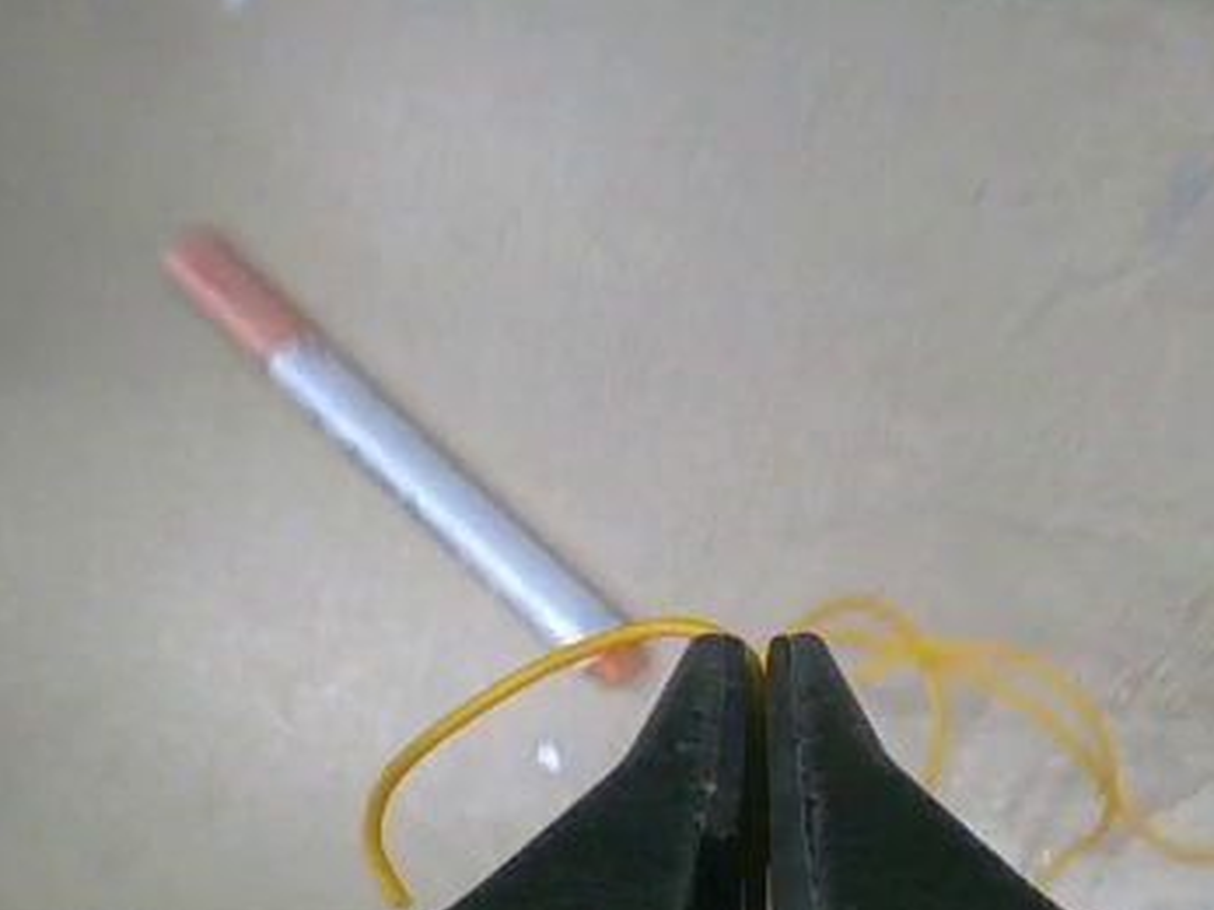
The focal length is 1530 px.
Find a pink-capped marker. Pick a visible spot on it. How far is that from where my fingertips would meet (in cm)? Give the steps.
Where the fingertips would meet: at (757, 667), depth ≈ 15.0 cm
Pink-capped marker: at (246, 309), depth ≈ 29.8 cm
Ahead = object depth − fingertip depth = 29.8 − 15.0 = 14.8 cm
Right of the fingertips ≈ -10.2 cm
Down from the fingertips ≈ -5.5 cm
Straight-line distance = √(ahead² + right² + down²) = √(14.8² + (-10.2)² + (-5.5)²) = 18.8 cm
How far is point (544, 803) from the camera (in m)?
0.31
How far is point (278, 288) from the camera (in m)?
0.31
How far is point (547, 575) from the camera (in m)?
0.30
